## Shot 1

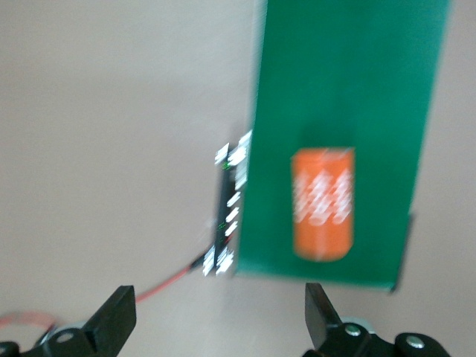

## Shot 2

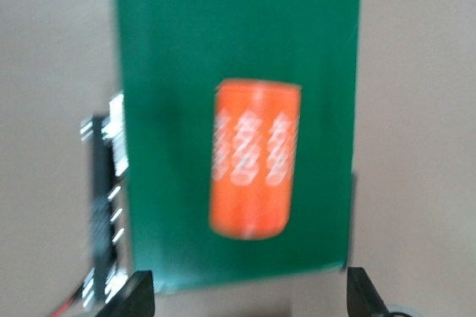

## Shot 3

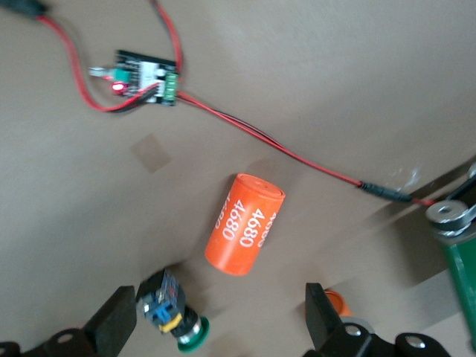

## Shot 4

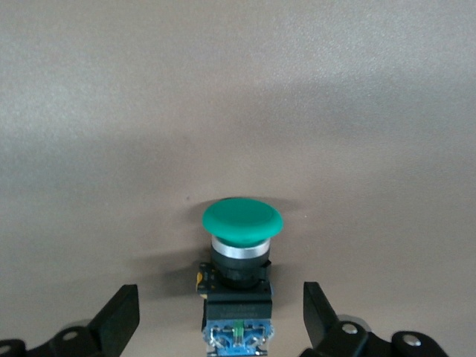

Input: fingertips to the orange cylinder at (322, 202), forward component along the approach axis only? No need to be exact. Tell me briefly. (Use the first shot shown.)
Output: 3 inches or so.
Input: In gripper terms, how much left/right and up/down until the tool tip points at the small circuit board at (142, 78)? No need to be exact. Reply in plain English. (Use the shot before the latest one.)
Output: 3 inches to the left and 5 inches up, then it's aligned.
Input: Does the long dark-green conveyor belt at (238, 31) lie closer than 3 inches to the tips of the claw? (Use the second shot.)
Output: No
